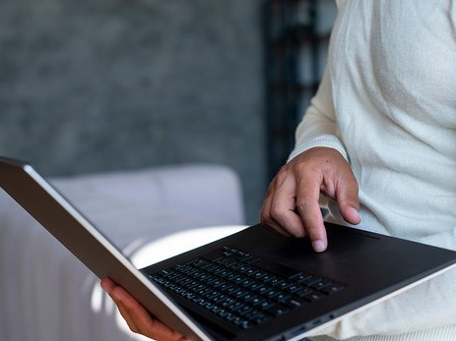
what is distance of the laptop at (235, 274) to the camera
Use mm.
1061

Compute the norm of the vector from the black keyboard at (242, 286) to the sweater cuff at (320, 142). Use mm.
224

